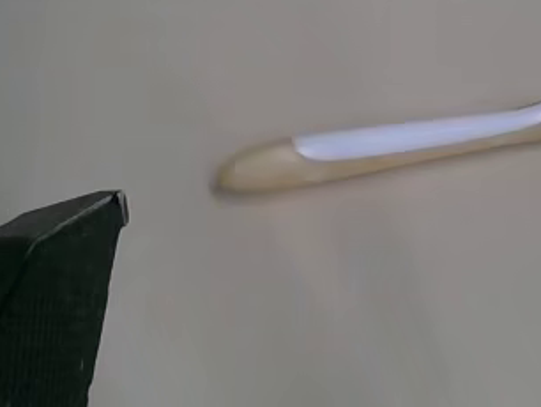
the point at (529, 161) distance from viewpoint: 20.3 centimetres.
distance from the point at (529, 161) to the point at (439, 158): 3.0 centimetres.
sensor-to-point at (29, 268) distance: 7.2 centimetres.
